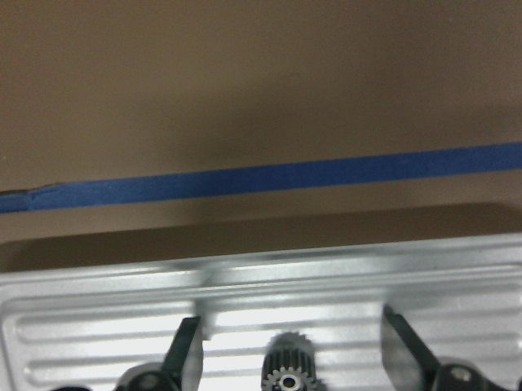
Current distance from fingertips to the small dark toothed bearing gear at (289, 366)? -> Roughly 1.8 cm
